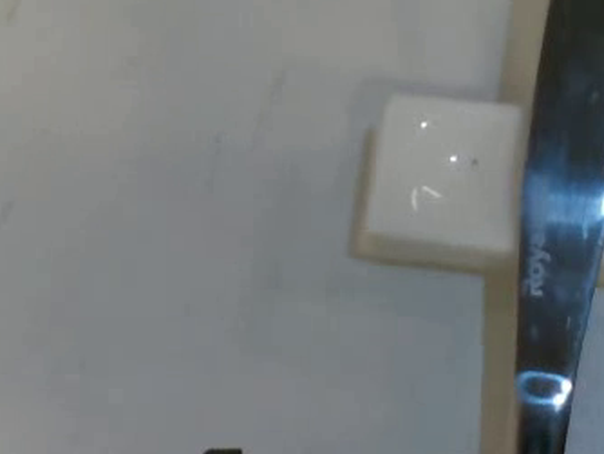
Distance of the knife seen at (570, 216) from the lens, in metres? 0.217 metres
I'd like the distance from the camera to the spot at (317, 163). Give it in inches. 9.6 inches
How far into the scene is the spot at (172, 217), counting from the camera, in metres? 0.244 metres
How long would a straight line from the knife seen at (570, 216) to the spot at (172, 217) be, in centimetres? 8.6 centimetres
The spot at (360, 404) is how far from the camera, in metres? 0.227 metres
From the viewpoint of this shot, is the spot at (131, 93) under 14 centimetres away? no
